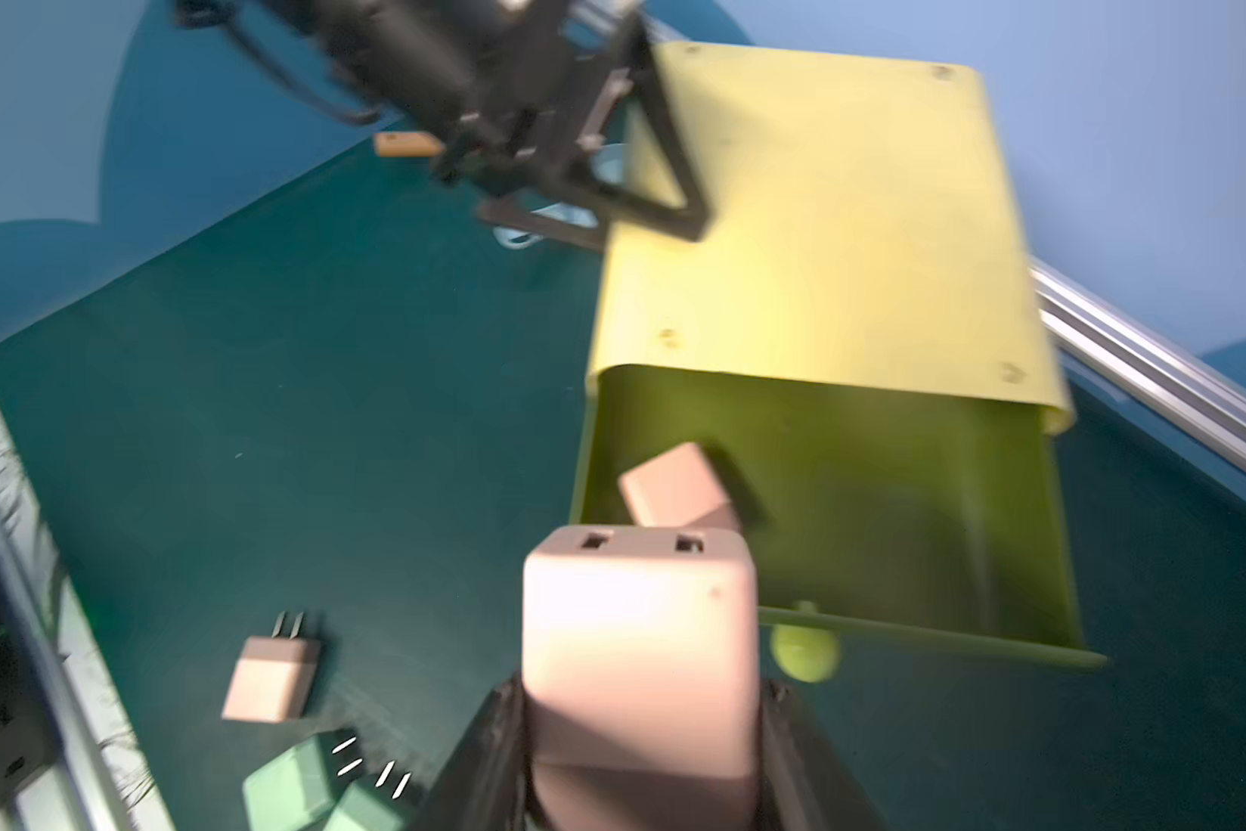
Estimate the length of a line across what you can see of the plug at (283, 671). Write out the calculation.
True size ≈ 4.8 cm
Edges: (240, 658), (312, 680)
Size in pixels = √((312 − 240)² + (680 − 658)²) = 75 px
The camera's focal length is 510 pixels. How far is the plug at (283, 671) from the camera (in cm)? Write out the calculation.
Depth = focal length × true size / size in pixels = 510 × 4.8 / 75 = 32.6 cm
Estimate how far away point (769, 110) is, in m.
0.268
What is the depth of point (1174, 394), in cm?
38.3
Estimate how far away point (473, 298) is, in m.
0.500
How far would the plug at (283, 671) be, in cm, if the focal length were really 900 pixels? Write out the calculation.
Depth = focal length × true size / size in pixels = 900 × 4.8 / 75 = 57.6 cm
